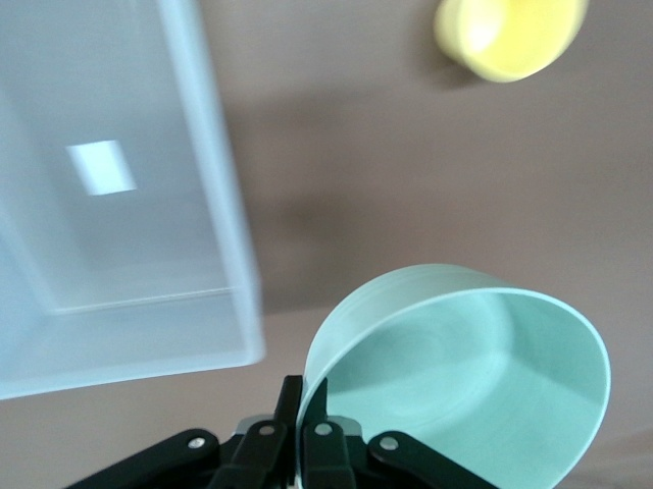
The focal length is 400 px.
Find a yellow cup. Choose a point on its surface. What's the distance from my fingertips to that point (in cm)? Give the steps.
Where the fingertips would meet: at (304, 398), depth ≈ 16.4 cm
Yellow cup: at (504, 40), depth ≈ 31.6 cm
Ahead = object depth − fingertip depth = 31.6 − 16.4 = 15.2 cm
Right of the fingertips ≈ 15.1 cm
Down from the fingertips ≈ -23.1 cm
Straight-line distance = √(ahead² + right² + down²) = √(15.2² + 15.1² + (-23.1)²) = 31.5 cm
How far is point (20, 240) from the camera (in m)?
0.38
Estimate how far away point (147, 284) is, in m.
0.41
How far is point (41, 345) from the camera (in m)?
0.38
